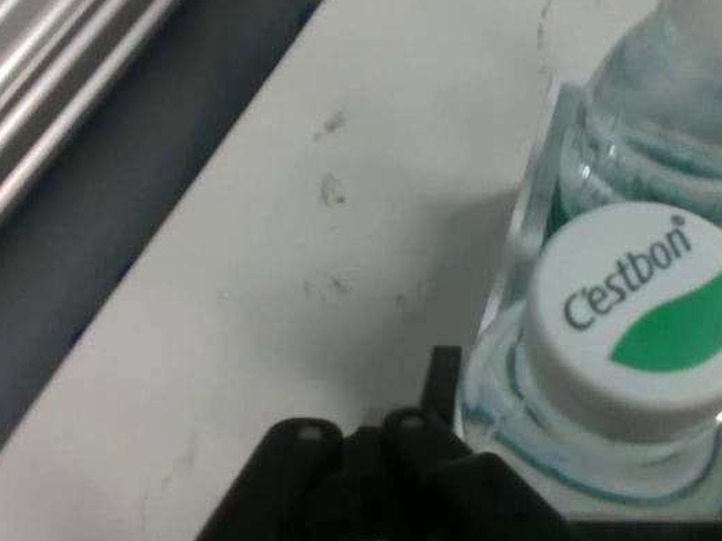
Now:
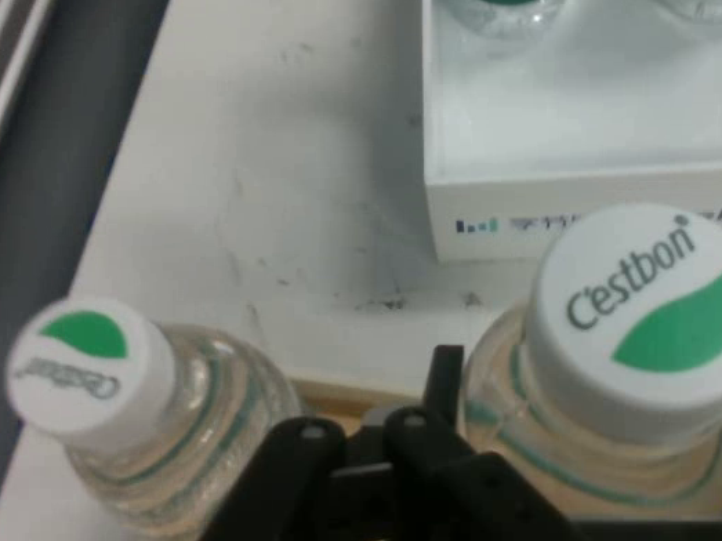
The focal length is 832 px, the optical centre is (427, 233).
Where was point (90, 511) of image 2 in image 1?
out of view
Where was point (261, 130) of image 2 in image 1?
[245, 380]
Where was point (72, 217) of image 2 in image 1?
[64, 306]
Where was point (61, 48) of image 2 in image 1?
[110, 128]
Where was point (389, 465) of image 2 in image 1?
moved
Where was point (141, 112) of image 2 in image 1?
[115, 306]
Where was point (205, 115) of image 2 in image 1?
[186, 336]
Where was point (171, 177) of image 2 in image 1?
[115, 409]
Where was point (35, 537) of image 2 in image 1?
out of view
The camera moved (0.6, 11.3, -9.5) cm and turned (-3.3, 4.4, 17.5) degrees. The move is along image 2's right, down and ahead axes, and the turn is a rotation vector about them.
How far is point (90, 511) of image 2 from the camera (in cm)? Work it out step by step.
Same point in image 1: out of view, so can't triangulate
Depth by eye ~ 35.0 cm
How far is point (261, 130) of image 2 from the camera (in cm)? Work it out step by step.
Same point in image 1: (245, 380)
Lens distortion: small
Corrected for the turn = (245, 380) rotated by (3.3, -4.4, -17.5) degrees = (226, 392)
Disparity in y = 392 - 130 = 262 px
Pixels from centre = 392 - 233 = 159 px
Depth = (focal length * move down - pixels from centre * move ahead) / disparity = (832 * 11.3 - 159 * (-9.5)) / 262 = (9401.6 - (-1510.5)) / 262 = 10912.1 / 262 = 41.6 cm
